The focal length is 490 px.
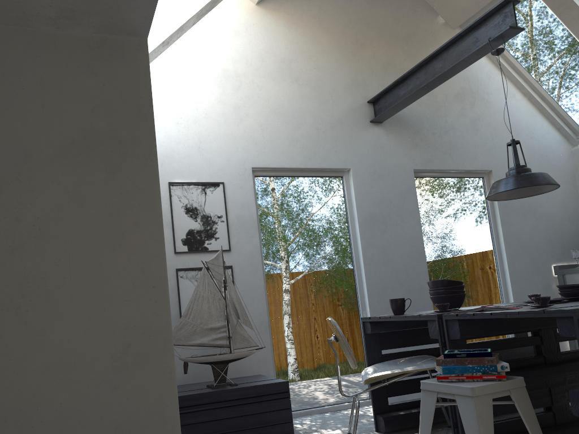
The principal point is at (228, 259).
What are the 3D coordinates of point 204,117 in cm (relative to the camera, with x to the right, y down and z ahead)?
(-19, -120, 416)

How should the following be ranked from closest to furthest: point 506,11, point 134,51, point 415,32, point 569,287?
point 134,51, point 569,287, point 506,11, point 415,32

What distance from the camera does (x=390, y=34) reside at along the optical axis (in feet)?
16.1

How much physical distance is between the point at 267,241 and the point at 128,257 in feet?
7.88

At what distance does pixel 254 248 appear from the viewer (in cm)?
415

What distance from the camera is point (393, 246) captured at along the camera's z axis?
4578mm

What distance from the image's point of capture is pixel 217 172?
4135mm

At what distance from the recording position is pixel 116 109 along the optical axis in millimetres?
2087

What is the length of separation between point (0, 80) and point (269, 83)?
2887mm

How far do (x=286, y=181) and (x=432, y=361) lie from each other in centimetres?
205

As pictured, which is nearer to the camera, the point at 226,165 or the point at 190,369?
the point at 190,369

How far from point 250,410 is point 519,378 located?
165cm

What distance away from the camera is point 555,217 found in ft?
17.3

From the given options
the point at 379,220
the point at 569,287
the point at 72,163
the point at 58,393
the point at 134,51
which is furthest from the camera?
the point at 379,220

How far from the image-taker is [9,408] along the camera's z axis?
71.3 inches

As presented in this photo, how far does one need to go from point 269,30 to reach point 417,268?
256 cm

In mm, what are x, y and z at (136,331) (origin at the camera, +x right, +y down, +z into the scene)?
(-372, 291, 1988)

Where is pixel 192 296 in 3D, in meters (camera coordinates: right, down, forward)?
(-0.25, 0.26, 3.46)

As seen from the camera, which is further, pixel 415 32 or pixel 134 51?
pixel 415 32

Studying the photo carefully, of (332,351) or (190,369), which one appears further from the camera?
(332,351)

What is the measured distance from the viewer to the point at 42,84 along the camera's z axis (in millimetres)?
2005

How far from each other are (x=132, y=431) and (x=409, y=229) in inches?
140

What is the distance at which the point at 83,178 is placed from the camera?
6.58 ft
